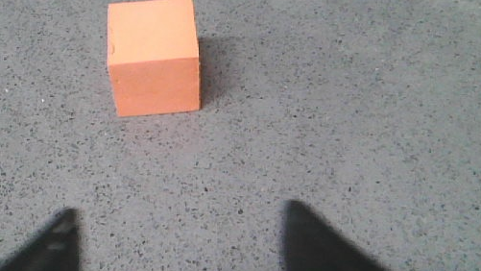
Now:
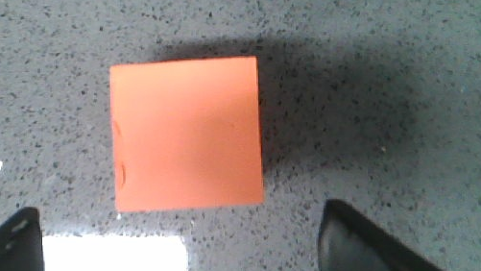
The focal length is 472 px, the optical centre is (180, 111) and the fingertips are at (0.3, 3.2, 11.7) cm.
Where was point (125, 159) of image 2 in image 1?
[114, 42]
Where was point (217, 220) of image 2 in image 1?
[177, 131]
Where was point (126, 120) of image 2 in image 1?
[116, 25]
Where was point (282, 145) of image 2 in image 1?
[220, 88]
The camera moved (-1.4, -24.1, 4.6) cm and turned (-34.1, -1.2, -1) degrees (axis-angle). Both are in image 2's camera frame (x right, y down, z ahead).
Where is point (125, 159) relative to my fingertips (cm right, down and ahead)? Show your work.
In image 1: (114, 42)
Lens distortion: small
With the camera's turn undone = (114, 42) rotated by (34.1, 1.2, 1) degrees = (108, -321)
Disparity in y = -321 - 159 = -480 px
Pixels from centre = -321 - 111 = -432 px
Depth = (focal length * move down - pixels from centre * move ahead) / disparity = (472 * (-24.1) - (-432) * 4.6) / (-480) = (-11375.2 - (-1987.2)) / (-480) = -9388 / (-480) = 19.6 cm
Right of the camera = (x - centre x) * depth / focal length = (125 - 180) * 19.6 / 472 = -2.3 cm
Down from the camera = (y - centre y) * depth / focal length = (159 - 111) * 19.6 / 472 = 2.0 cm
Offset = (right, down, depth) - fingertips = (-2.3, 2.0, 19.6) - (0.3, 3.2, 11.7) = (-2.6, -1.2, 7.9) cm
Between the fingers? no
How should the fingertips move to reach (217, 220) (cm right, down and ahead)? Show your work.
In image 1: (177, 131)
Lens distortion: small
With the camera's turn undone = (177, 131) rotated by (34.1, 1.2, 1) degrees = (190, -180)
Disparity in y = -180 - 220 = -400 px
Pixels from centre = -180 - 111 = -291 px
Depth = (focal length * move down - pixels from centre * move ahead) / disparity = (472 * (-24.1) - (-291) * 4.6) / (-400) = (-11375.2 - (-1338.6)) / (-400) = -10036.6 / (-400) = 25.1 cm
Right of the camera = (x - centre x) * depth / focal length = (217 - 180) * 25.1 / 472 = 2.0 cm
Down from the camera = (y - centre y) * depth / focal length = (220 - 111) * 25.1 / 472 = 5.8 cm
Offset = (right, down, depth) - fingertips = (2.0, 5.8, 25.1) - (0.3, 3.2, 11.7) = (1.7, 2.6, 13.4) cm
Between the fingers? no
